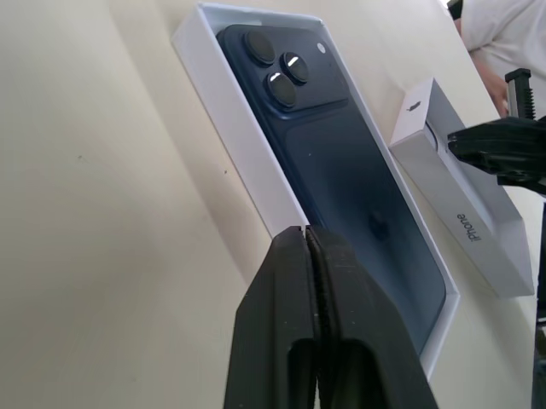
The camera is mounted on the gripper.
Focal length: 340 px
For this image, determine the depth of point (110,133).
4.6 inches.

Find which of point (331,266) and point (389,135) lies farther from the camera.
Point (389,135).

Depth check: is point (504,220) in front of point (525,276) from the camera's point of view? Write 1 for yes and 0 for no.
0

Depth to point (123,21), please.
5.4 inches.

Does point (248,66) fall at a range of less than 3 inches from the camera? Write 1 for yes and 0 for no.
0

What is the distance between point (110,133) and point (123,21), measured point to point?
2.2 inches.

